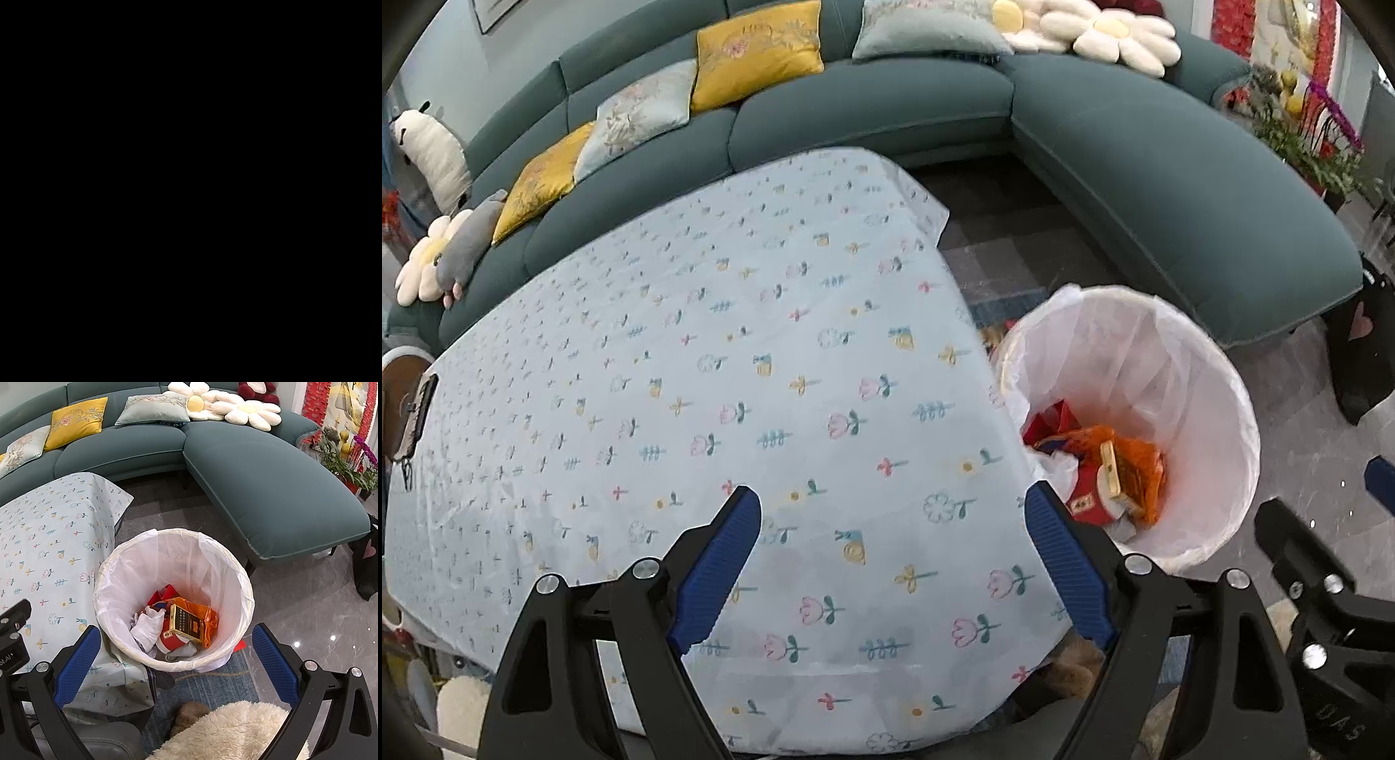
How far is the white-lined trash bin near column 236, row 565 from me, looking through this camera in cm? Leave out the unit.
31.6
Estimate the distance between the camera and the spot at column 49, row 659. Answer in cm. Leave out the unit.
16.6
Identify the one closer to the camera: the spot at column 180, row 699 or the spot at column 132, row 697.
spot at column 132, row 697
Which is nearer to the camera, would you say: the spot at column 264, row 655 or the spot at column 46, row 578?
spot at column 264, row 655
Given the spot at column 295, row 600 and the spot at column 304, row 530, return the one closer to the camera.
spot at column 304, row 530
